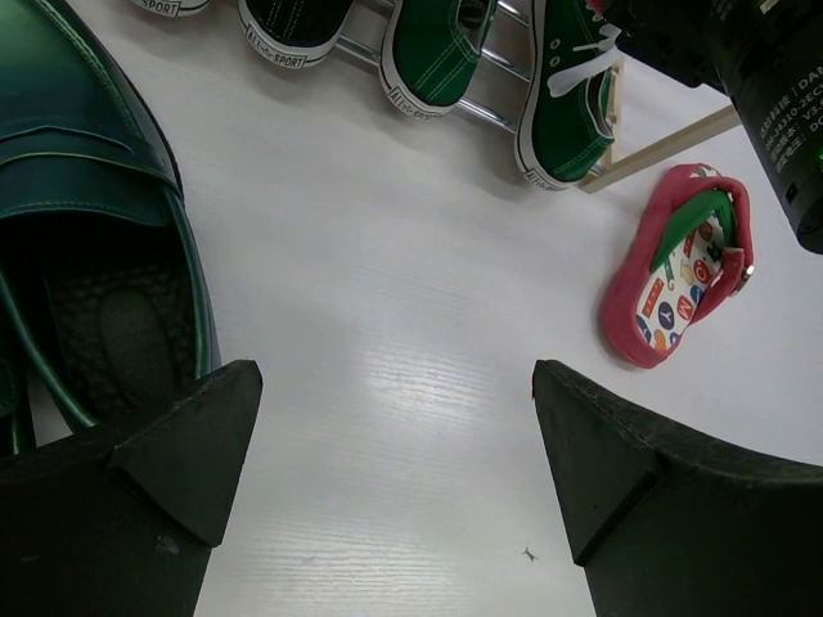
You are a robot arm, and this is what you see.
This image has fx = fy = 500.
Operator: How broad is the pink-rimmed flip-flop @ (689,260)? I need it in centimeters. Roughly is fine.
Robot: 10
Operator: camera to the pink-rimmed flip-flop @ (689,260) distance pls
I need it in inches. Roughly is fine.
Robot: 20
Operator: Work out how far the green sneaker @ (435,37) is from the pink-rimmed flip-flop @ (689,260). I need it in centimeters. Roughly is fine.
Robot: 34
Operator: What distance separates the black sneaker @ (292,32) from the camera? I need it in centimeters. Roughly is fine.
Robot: 30
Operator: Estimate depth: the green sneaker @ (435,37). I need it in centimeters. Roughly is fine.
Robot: 32
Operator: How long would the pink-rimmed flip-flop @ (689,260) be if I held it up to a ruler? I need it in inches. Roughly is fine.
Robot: 8
